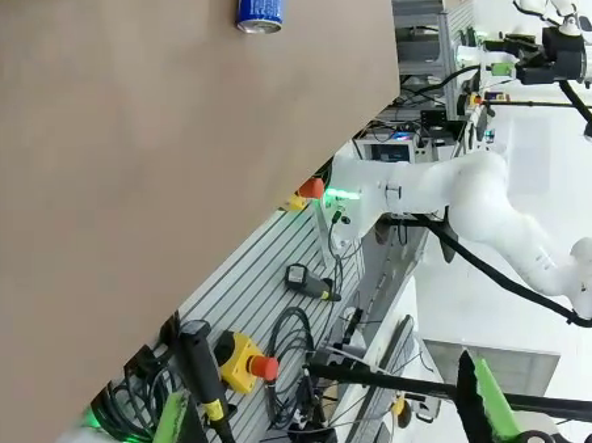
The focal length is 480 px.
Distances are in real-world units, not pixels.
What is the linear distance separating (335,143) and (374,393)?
0.68 m

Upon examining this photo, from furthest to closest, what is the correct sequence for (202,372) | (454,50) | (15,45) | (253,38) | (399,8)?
(399,8)
(454,50)
(202,372)
(253,38)
(15,45)

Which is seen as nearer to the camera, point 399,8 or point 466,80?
point 466,80

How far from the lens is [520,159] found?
9.056ft

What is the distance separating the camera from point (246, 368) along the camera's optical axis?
2.469ft

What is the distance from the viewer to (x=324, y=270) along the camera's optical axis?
1.12 metres

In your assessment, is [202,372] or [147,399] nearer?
[147,399]

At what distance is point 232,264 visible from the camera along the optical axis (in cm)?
81.0

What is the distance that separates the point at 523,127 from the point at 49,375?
118.93 inches

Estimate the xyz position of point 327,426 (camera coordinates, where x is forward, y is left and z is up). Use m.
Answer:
(0.964, -0.067, -0.443)

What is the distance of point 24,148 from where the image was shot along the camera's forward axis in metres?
0.32

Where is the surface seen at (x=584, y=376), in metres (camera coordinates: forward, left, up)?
(2.357, -1.715, -0.895)

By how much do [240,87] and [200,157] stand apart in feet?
0.36

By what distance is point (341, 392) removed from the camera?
3.481ft

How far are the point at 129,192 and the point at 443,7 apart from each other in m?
2.17

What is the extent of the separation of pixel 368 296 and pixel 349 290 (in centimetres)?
226.4

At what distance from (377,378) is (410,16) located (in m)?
2.17

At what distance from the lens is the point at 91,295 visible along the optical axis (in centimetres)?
39.0

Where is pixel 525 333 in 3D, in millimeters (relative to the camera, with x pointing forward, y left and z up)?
(2838, -1520, -723)

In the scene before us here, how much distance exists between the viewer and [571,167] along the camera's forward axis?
359.0 cm

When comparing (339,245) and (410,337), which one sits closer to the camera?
(339,245)

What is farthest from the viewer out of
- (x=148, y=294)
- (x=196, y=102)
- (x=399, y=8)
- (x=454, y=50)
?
(x=399, y=8)

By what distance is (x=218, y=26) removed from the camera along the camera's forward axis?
0.51 m
